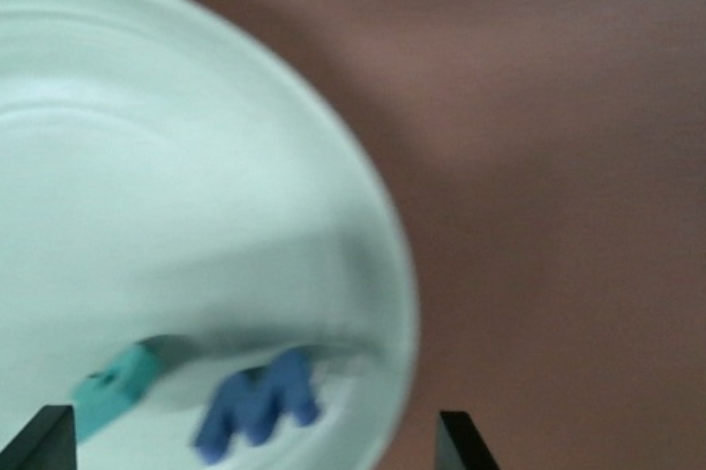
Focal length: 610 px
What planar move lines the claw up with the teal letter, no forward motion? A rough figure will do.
Approximately 0.04 m to the left and 0.01 m up.
